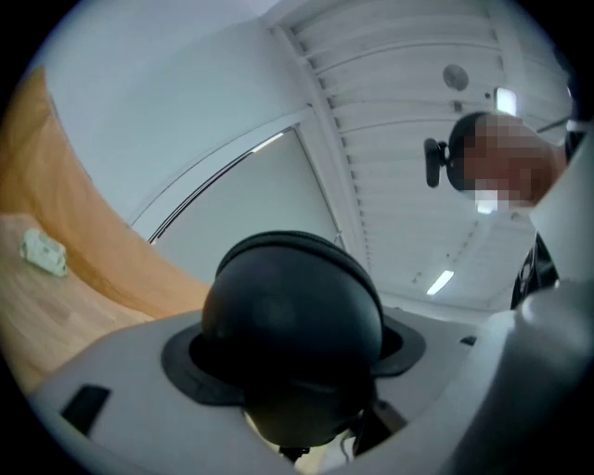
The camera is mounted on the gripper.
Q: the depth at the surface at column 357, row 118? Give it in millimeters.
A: 1196 mm
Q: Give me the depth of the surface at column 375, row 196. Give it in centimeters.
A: 189.1 cm
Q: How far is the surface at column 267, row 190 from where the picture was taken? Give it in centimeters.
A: 113.5 cm
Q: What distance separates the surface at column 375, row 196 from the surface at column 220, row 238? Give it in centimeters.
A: 204.9 cm
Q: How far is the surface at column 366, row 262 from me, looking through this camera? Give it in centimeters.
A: 326.3 cm
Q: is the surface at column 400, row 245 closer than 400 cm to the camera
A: Yes
